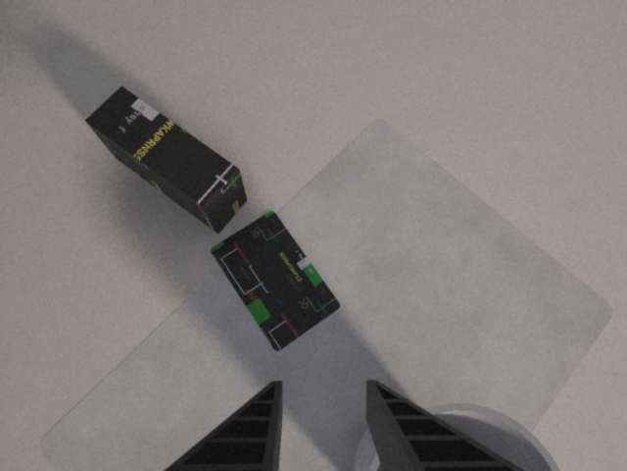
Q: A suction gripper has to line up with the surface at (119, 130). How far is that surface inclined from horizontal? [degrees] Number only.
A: 0
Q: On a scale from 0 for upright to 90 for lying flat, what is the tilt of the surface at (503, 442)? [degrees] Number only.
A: 7
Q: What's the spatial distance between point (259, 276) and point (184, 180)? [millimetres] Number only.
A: 83
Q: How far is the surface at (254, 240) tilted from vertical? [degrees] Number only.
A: 90
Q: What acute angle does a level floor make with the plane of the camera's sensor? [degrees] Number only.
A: 18
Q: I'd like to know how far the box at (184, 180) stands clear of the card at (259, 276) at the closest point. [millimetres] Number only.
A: 6
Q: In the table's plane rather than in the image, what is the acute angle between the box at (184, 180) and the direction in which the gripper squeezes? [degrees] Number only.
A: 36
